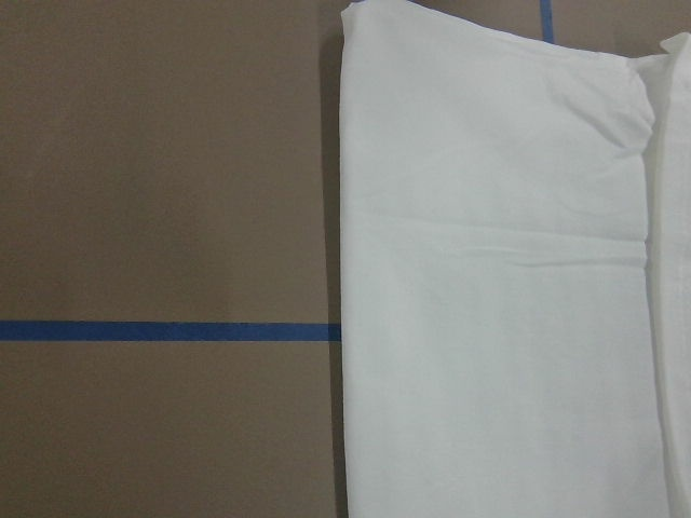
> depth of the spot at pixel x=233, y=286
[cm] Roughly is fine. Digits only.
28
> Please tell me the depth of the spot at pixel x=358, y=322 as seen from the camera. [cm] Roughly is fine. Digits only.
29
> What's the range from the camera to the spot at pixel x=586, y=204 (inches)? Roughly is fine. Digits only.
14
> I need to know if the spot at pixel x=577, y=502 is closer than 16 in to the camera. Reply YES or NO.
YES
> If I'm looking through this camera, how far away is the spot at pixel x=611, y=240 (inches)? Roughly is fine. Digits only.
14
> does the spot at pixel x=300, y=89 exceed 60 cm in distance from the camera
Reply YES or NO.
NO
